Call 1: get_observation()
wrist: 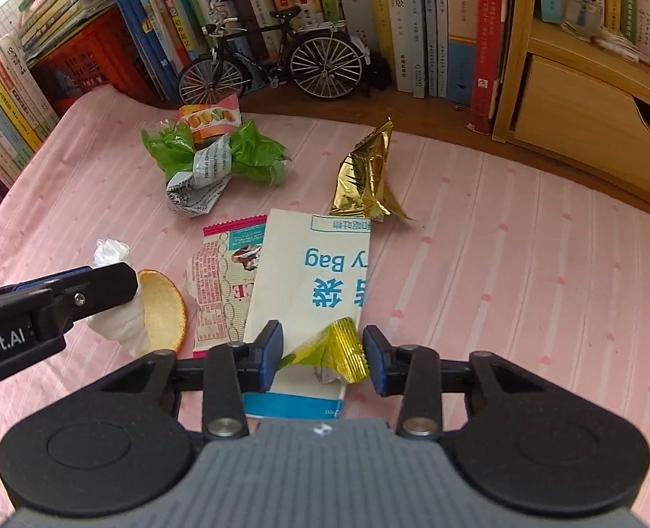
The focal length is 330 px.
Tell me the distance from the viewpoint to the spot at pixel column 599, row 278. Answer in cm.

15.5 centimeters

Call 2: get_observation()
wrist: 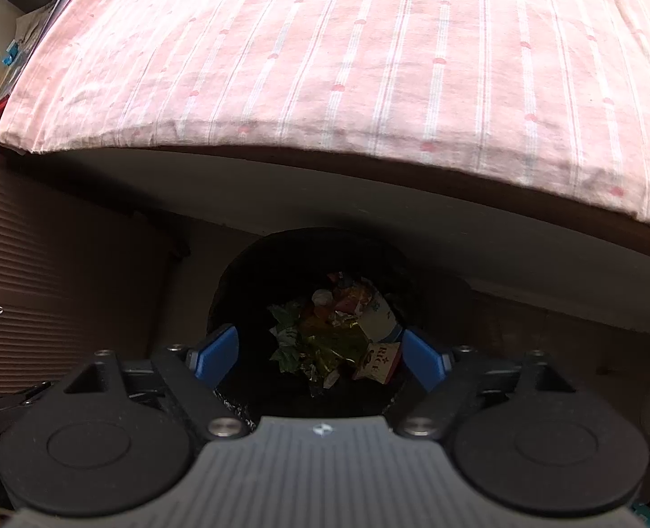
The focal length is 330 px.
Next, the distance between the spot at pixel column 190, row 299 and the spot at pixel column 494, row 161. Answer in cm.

91.4 centimeters

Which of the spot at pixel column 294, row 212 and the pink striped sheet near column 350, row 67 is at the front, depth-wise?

the pink striped sheet near column 350, row 67

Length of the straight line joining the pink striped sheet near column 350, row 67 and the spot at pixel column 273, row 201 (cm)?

32.3 centimeters

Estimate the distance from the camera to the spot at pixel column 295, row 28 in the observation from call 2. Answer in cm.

15.3 centimeters

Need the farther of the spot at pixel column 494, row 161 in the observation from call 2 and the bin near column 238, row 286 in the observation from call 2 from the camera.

the bin near column 238, row 286 in the observation from call 2

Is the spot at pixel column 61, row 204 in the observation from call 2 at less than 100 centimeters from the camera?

yes

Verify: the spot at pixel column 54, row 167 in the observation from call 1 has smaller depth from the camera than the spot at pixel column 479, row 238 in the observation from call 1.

no

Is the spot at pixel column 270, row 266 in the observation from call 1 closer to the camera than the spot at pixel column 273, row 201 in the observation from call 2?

yes

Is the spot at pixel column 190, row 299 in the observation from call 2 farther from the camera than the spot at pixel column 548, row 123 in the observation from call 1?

yes

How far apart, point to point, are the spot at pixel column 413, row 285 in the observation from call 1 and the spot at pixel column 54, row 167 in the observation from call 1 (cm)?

39.4 centimeters

